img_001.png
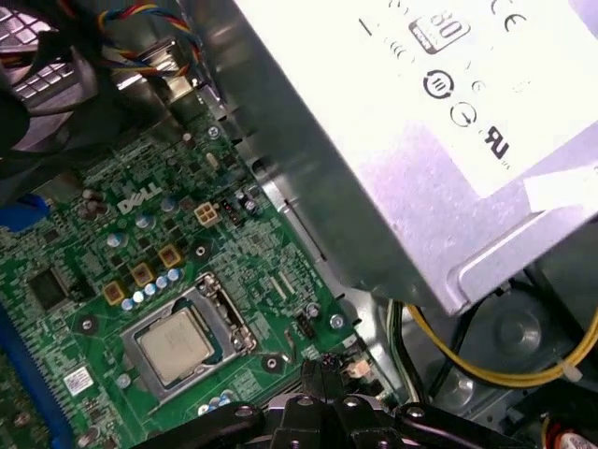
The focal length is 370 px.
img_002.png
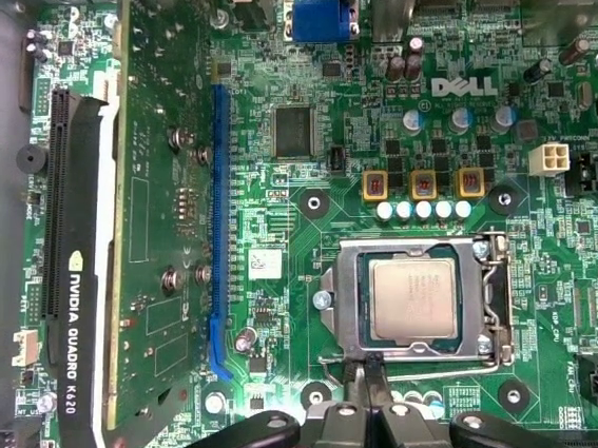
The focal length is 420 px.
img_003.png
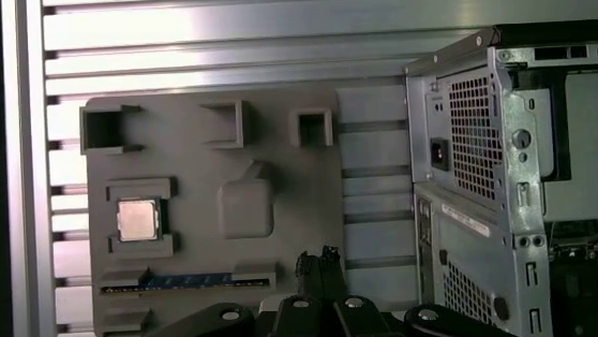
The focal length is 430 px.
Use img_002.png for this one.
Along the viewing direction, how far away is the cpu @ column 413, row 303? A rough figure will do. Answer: 16 centimeters
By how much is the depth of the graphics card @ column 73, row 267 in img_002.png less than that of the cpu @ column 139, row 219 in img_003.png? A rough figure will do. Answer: 25 centimeters
